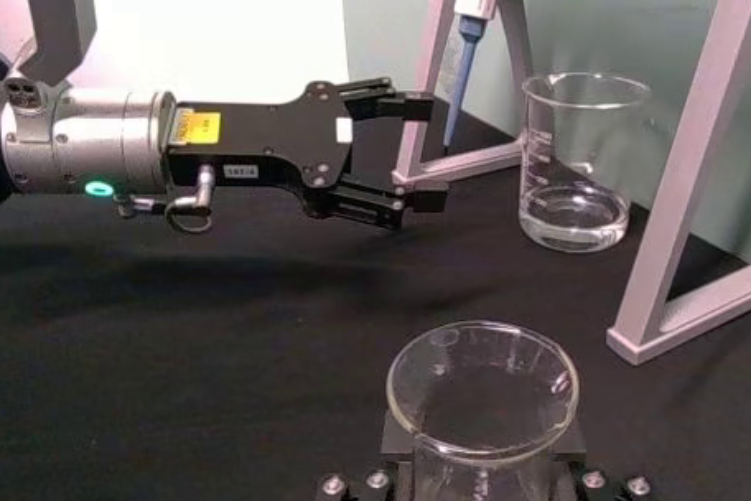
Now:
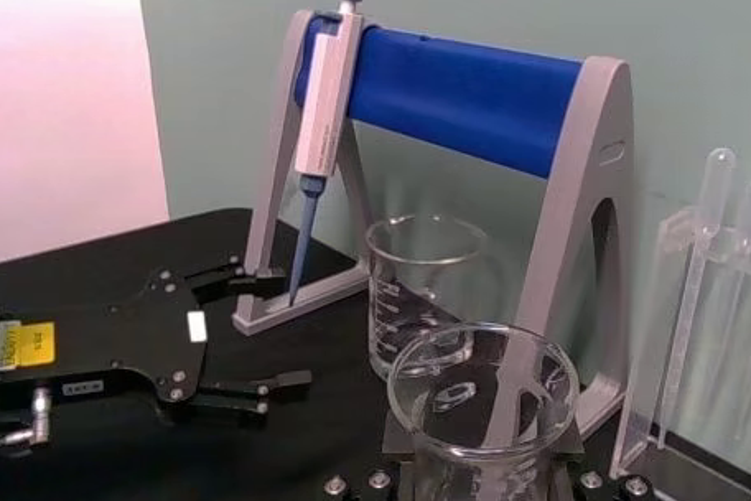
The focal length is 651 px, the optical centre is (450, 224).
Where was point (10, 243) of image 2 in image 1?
hidden
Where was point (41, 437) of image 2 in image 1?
[202, 202]
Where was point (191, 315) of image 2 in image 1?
[340, 120]
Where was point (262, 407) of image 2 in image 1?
[398, 205]
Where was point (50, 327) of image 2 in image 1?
[216, 116]
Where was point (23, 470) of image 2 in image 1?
[206, 269]
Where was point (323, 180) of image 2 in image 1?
[483, 23]
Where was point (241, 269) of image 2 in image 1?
[391, 89]
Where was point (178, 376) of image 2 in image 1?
[322, 168]
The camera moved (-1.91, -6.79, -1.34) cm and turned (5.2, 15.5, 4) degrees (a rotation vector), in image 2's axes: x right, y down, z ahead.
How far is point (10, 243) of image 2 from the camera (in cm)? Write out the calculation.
Match in image 1: hidden, so can't triangulate
Depth ≈ 92.8 cm
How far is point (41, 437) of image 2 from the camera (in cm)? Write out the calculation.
Match in image 1: (202, 202)
Lens distortion: small
With the camera's turn undone = (202, 202) rotated by (-5.2, -15.5, -4) degrees = (-29, 290)
Parallax in y = 290 − 437 = -147 px
Pixels from centre = 290 − 224 = 66 px
Depth = (focal length × move down − pixels from centre × move ahead) / parallax = (651 × (-6.79) − 66 × (-1.34)) / (-147) = (-4420.29 − (-88.44)) / (-147) = -4331.85 / (-147) = 29.5 cm
